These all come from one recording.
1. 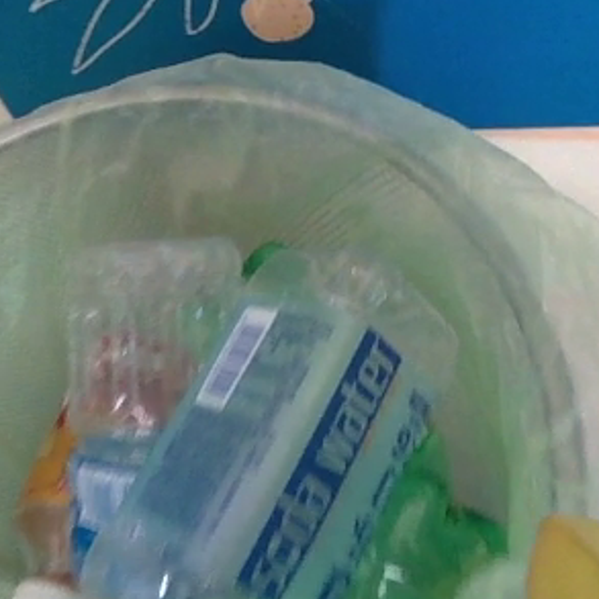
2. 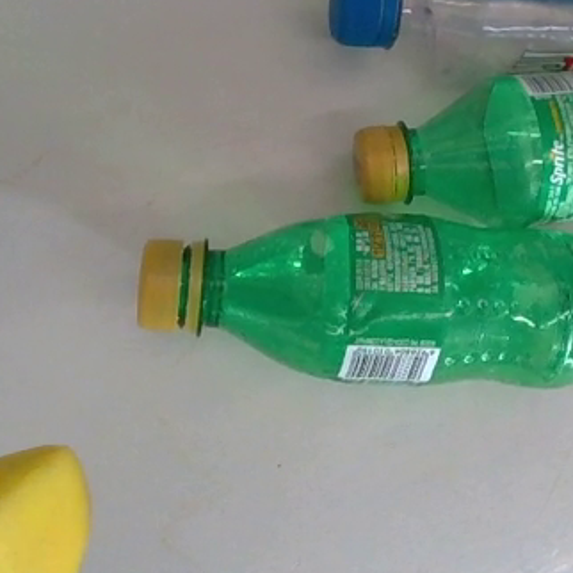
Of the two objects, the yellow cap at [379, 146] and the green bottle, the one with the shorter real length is the yellow cap.
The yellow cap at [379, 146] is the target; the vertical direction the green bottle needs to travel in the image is up.
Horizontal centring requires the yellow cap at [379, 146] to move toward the left.
